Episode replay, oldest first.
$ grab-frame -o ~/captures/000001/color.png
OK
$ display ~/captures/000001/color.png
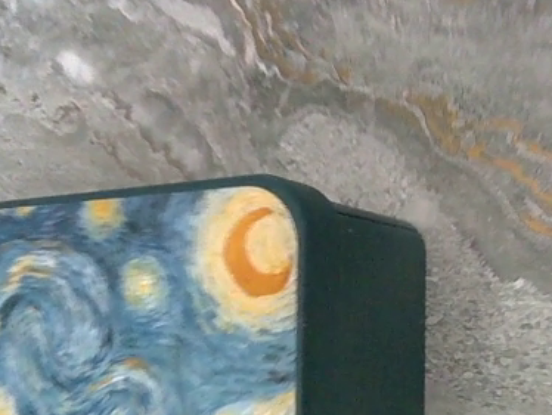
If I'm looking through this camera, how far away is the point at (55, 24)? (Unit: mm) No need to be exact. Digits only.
319
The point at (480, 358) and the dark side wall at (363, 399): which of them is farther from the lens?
point at (480, 358)
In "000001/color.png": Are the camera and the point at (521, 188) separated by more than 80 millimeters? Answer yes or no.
Yes
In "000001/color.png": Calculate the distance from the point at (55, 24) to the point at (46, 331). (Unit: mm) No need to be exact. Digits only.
201
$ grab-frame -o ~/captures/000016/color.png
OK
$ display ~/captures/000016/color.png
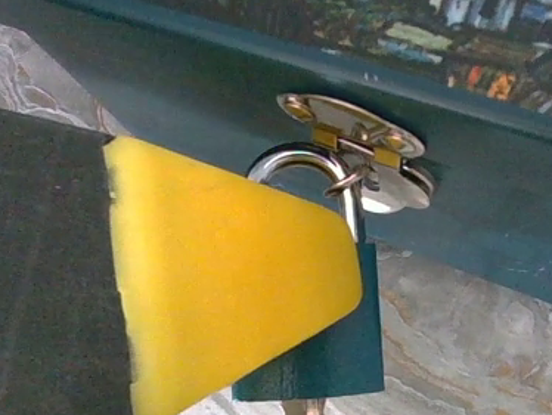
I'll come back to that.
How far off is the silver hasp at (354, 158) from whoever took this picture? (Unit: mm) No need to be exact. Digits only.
98
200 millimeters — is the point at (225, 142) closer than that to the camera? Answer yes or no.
Yes
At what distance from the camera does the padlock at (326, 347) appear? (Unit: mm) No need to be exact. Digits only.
88
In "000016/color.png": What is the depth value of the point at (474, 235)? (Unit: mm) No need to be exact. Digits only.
115
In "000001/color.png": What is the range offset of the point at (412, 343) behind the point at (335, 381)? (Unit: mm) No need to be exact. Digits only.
41
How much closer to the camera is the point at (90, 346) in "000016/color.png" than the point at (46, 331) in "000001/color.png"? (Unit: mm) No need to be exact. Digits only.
105
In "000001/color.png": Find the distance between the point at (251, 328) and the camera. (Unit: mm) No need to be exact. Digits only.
130
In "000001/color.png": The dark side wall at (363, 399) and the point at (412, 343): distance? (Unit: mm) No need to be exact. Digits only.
36
